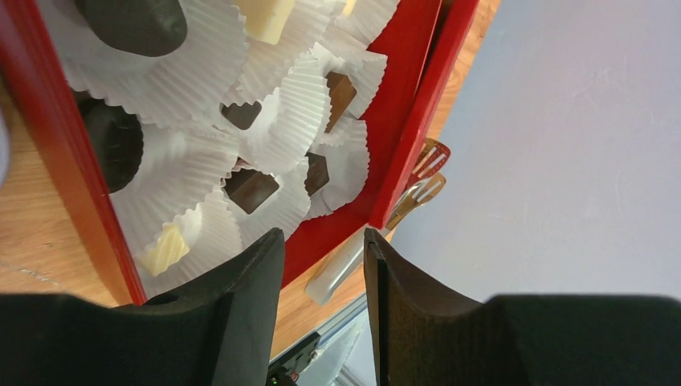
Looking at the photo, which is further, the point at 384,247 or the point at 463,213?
the point at 463,213

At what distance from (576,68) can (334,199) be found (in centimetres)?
39.2

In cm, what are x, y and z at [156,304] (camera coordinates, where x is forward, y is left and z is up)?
(6.7, 3.5, -2.2)

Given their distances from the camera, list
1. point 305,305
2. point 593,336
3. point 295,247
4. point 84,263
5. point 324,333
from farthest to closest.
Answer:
point 324,333
point 305,305
point 295,247
point 84,263
point 593,336

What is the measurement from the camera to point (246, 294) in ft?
0.278

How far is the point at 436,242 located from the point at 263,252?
539 millimetres

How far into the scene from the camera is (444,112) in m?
0.450

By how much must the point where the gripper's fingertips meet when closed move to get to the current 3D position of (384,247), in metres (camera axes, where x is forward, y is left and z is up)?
(-0.032, -0.022, 0.001)

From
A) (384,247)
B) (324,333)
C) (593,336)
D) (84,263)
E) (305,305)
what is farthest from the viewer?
(324,333)

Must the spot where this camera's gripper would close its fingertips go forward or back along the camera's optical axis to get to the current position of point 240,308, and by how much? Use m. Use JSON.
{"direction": "back", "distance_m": 0.069}

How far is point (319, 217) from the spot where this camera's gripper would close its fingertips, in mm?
126

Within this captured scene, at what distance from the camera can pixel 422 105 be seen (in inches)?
9.05

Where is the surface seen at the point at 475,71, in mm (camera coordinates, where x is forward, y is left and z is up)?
(514, -207, 178)

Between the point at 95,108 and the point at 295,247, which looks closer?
the point at 95,108

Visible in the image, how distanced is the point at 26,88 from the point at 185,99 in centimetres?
5.3

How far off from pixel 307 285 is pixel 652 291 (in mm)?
446

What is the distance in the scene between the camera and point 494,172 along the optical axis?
20.79 inches

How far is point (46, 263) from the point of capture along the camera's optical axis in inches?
6.06

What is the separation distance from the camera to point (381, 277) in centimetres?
9.1

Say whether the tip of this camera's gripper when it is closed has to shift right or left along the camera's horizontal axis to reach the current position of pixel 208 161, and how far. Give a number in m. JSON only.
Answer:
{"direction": "left", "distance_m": 0.059}

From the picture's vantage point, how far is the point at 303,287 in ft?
1.281

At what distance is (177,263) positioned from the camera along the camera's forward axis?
180mm

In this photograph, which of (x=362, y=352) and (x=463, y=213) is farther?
(x=362, y=352)

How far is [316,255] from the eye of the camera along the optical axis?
9.80 inches

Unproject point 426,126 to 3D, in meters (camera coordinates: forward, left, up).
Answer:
(0.244, -0.063, 0.046)

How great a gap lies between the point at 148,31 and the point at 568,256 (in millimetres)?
565

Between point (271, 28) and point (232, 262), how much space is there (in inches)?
4.20
